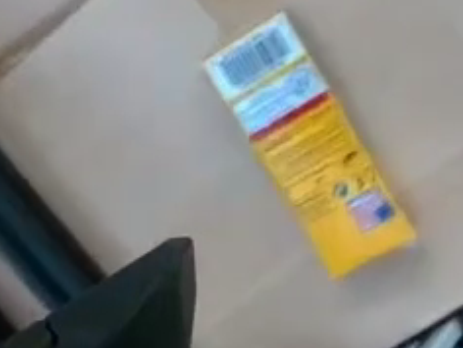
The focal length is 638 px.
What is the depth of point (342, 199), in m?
0.233
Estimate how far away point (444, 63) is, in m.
0.230
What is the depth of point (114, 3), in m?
0.241
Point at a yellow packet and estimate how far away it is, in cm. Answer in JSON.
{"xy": [305, 169], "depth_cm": 23.3}
